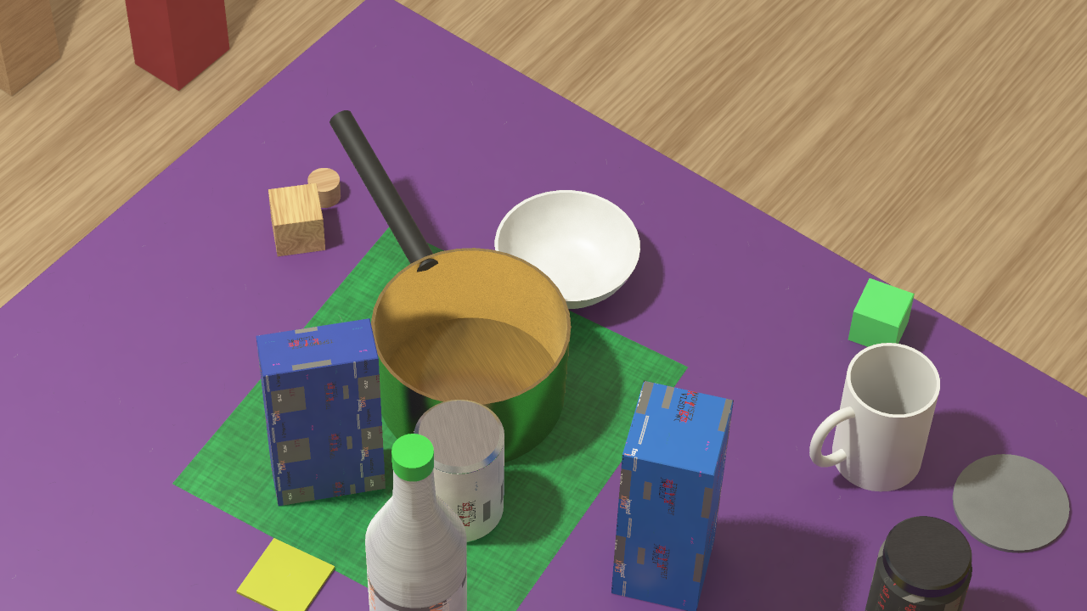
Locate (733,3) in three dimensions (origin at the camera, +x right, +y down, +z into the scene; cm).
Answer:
(28.4, -45.2, 364.1)

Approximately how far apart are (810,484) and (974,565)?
155 millimetres

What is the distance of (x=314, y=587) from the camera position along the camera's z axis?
2.009 m

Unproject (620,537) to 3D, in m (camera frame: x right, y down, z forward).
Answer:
(0.062, 0.186, 1.948)

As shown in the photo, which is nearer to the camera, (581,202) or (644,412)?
(644,412)

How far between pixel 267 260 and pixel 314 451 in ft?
0.922

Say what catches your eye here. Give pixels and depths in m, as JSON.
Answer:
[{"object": "jar", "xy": [921, 568], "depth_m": 1.906}, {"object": "box", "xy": [323, 411], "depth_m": 1.971}]

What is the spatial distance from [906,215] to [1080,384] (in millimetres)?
355

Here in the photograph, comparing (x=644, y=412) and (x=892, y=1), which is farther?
(x=892, y=1)

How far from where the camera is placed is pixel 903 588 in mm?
1908

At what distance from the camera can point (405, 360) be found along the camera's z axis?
84.94 inches

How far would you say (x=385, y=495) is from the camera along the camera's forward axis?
6.798ft

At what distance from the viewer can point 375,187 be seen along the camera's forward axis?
214.6 centimetres

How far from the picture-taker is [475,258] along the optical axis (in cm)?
212.8

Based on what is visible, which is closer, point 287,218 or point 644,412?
point 644,412

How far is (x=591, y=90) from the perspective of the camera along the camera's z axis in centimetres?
352.3

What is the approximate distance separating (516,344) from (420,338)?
3.38 inches

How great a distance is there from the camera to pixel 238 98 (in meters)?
3.499
